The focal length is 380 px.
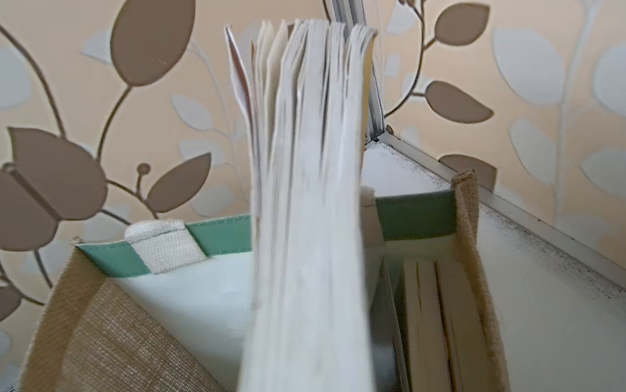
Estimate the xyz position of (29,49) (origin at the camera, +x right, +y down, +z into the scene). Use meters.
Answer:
(-0.304, -0.147, 0.390)

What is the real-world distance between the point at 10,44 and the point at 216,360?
36.8 cm

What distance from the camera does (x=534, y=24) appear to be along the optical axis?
1.111 feet

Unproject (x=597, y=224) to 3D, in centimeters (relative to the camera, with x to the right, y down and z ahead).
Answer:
(29.1, 2.7, 39.3)

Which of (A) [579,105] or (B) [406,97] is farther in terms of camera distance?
(B) [406,97]

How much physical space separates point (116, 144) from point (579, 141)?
0.53 metres

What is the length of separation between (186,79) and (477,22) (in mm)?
356

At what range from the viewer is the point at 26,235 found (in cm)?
47.6

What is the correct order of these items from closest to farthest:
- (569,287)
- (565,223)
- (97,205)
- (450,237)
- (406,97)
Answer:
1. (450,237)
2. (569,287)
3. (565,223)
4. (97,205)
5. (406,97)

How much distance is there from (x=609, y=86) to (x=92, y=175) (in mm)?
564

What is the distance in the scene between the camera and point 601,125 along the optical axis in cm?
33.5

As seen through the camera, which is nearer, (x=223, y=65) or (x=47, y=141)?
(x=47, y=141)

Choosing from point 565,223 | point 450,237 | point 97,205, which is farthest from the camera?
point 97,205

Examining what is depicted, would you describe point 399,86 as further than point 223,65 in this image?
Yes

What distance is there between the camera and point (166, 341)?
0.30 m

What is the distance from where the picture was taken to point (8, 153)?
0.42m

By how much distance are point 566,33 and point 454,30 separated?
12.4 centimetres

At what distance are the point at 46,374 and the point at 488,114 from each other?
46.0 cm

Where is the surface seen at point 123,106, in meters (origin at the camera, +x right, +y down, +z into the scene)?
(-0.239, -0.107, 0.465)

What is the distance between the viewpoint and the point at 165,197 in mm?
556

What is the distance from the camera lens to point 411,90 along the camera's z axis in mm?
545

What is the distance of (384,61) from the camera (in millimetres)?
565

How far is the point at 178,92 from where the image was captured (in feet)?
1.62
